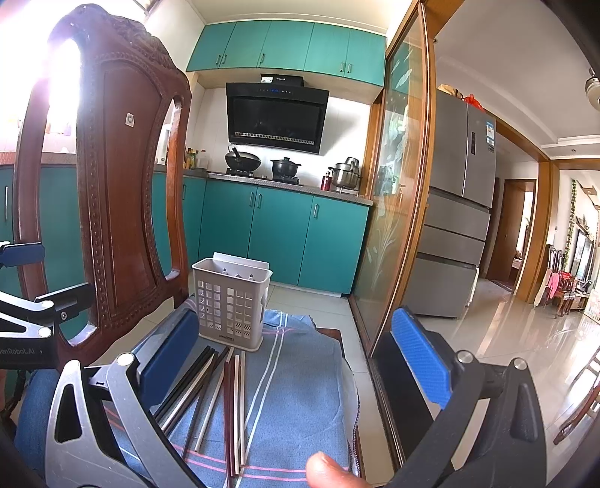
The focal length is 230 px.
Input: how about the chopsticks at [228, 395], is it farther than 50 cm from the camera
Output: No.
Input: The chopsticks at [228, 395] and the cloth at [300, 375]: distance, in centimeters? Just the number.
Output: 13.7
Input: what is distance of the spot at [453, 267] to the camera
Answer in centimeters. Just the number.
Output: 156.1
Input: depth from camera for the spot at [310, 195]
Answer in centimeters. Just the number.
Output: 169.8
